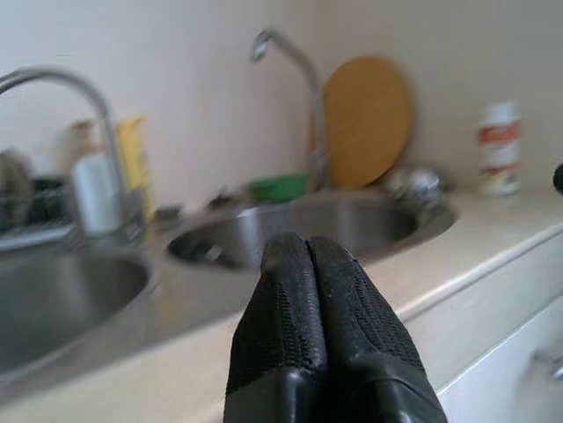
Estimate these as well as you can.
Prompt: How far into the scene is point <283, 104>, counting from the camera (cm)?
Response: Around 83.3 centimeters.

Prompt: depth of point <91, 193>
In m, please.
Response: About 0.577 meters.

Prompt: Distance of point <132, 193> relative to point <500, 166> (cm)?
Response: Estimated: 55.6 centimeters.

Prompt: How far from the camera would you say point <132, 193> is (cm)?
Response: It's 55.9 centimeters away.

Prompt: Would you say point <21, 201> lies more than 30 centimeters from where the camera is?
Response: Yes

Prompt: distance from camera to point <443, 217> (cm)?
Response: Roughly 46.3 centimeters.

